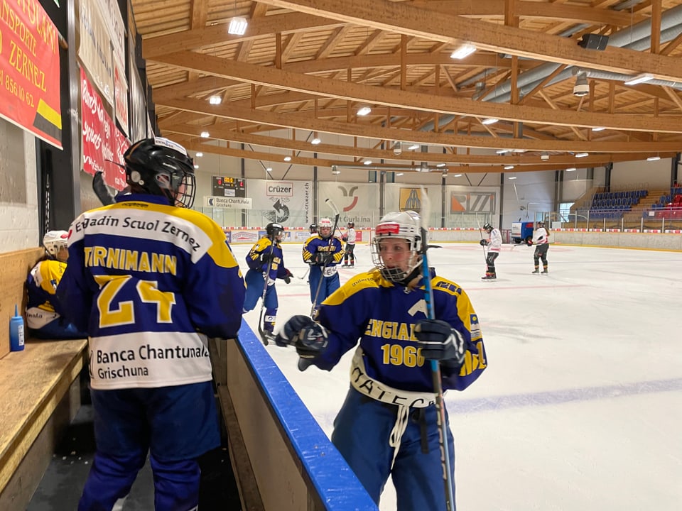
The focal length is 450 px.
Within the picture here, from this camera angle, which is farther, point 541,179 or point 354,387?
point 541,179

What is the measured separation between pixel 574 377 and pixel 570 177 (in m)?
29.7

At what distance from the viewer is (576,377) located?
11.6 ft

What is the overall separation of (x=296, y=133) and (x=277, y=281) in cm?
1889

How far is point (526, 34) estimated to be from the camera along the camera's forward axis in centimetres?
672

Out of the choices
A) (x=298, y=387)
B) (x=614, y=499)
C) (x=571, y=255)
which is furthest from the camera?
(x=571, y=255)

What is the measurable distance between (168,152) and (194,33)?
716 centimetres

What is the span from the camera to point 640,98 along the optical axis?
53.8 ft

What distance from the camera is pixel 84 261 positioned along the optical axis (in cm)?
142

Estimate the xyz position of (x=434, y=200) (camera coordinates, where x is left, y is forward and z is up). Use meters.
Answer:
(-5.97, 28.69, 3.52)

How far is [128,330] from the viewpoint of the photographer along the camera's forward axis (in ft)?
4.42

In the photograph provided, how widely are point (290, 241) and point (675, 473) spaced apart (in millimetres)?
20677

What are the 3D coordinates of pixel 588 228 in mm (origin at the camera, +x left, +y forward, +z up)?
(-12175, 22062, 1310)

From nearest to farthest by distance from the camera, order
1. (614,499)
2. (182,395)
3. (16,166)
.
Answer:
(182,395) < (614,499) < (16,166)

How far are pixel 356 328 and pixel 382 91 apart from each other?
29.6ft

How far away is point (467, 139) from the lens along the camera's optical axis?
48.8ft

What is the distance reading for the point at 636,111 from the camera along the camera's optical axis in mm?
17797

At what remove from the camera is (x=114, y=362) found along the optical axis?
136cm

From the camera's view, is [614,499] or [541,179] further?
[541,179]

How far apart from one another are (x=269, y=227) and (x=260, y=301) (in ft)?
5.51

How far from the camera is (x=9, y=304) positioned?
2.30m

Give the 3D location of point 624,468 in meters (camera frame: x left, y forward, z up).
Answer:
(-1.40, 2.22, -1.06)

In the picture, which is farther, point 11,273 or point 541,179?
point 541,179
